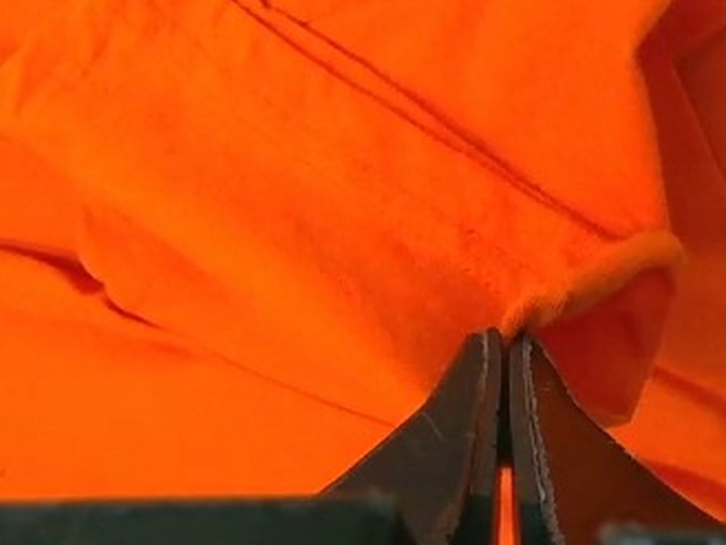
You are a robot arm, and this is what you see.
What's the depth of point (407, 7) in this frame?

19 centimeters.

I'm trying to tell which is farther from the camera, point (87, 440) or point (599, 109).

Point (87, 440).

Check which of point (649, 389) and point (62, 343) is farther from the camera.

Point (62, 343).

